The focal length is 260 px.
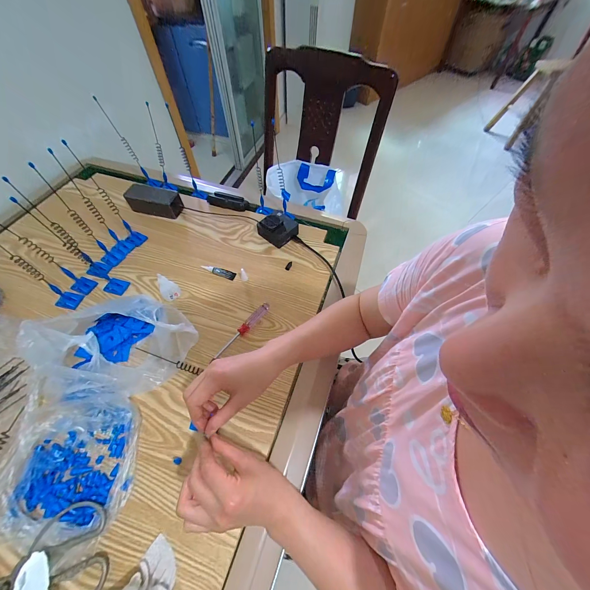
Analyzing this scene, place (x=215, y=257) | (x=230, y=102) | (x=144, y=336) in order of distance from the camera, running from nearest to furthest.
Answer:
(x=144, y=336)
(x=215, y=257)
(x=230, y=102)

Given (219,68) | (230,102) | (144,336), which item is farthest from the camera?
(230,102)

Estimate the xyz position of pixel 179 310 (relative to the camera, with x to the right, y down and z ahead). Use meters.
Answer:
(-0.237, 0.031, 0.522)

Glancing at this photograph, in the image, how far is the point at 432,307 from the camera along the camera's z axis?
0.900ft

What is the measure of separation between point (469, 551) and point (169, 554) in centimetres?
35.8

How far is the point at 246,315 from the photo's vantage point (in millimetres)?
519

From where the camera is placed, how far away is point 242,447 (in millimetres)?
393

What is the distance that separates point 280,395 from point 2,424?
447 millimetres

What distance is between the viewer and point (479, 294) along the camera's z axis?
230 mm

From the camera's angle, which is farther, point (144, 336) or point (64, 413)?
point (144, 336)

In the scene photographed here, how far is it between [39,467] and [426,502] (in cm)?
50.8

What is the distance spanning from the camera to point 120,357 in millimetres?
470

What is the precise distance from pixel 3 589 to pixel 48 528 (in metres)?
0.06

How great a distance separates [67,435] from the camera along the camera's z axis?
39.3cm

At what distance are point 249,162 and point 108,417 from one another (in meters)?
2.19

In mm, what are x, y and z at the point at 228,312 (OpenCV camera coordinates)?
(-136, 35, 525)

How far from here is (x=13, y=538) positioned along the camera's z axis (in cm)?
32.5

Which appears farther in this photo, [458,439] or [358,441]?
[358,441]

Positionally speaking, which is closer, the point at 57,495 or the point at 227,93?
the point at 57,495

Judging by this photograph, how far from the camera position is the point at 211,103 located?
2.10 meters

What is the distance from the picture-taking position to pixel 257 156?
221.8 centimetres

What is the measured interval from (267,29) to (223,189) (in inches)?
54.05

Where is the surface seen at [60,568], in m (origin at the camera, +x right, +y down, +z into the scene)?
(-0.290, 0.340, 0.317)
